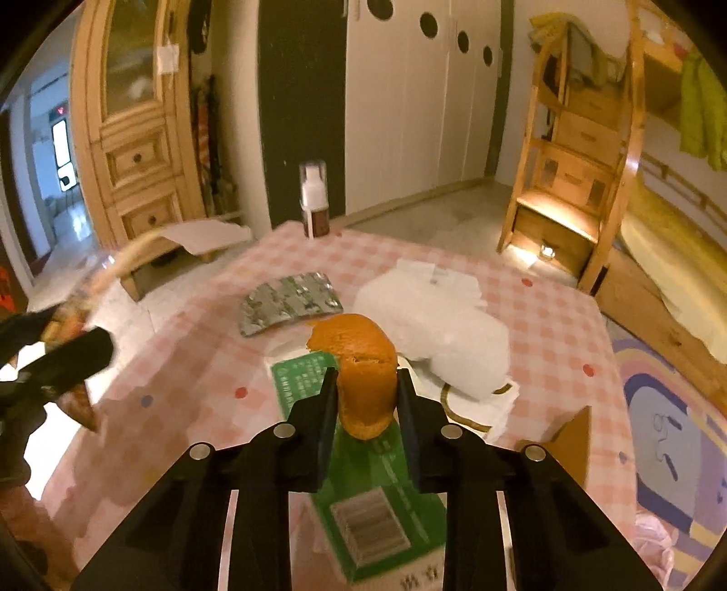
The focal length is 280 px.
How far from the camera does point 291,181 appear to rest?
37.47 inches

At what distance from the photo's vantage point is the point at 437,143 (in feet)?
4.658

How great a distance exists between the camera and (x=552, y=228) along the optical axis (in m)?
1.040

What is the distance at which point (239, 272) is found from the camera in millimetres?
285

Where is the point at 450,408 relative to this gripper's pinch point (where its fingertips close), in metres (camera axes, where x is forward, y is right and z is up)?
(0.033, 0.051, -0.025)

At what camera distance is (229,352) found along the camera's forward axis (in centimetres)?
20.1

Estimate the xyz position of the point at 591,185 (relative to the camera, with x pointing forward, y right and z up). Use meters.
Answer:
(0.932, 1.085, 0.603)

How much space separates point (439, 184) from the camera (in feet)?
5.444

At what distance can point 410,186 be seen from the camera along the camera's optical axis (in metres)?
1.466

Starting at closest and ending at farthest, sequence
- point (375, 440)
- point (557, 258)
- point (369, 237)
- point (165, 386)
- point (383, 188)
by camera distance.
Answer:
point (375, 440), point (165, 386), point (369, 237), point (557, 258), point (383, 188)

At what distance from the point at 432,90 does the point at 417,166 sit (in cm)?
46.6

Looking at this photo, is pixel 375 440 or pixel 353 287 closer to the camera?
pixel 375 440

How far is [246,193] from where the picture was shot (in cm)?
102.8

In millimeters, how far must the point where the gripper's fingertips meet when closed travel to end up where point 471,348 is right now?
64

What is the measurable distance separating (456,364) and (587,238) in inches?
44.32

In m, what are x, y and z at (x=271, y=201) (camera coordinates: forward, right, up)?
(0.942, -0.357, 0.401)

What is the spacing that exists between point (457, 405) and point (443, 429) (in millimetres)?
95

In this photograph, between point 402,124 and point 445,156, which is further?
point 445,156

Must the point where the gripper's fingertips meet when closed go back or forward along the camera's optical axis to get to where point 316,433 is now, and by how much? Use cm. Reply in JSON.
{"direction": "back", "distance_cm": 5.2}

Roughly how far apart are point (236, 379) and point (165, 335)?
0.332ft

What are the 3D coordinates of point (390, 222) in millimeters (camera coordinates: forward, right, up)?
(1358, 112, 434)

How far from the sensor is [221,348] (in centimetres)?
20.3

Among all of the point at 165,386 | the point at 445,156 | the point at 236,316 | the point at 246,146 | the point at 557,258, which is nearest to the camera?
the point at 165,386

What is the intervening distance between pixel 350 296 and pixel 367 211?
118.2 centimetres

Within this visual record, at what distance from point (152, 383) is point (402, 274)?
0.700 ft

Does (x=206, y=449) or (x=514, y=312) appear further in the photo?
(x=514, y=312)

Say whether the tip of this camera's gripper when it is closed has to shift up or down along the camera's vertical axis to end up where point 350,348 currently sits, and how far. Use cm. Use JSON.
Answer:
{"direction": "up", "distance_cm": 2.2}
